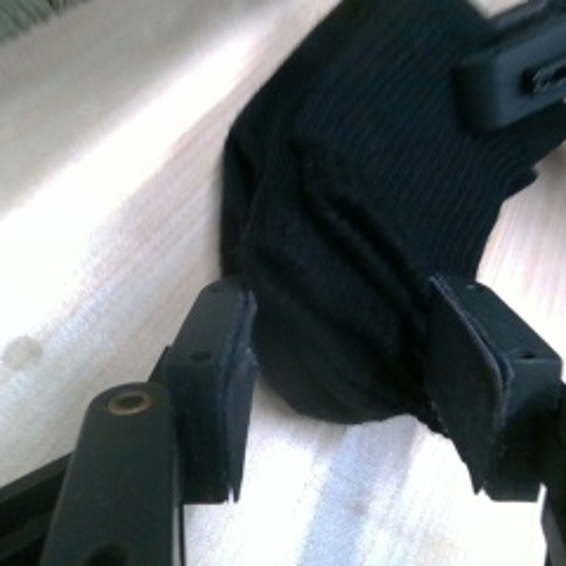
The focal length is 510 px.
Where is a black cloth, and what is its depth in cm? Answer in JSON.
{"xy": [366, 187], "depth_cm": 10.8}
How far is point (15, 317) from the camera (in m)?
0.09
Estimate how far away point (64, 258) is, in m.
0.10
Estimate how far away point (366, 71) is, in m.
0.12
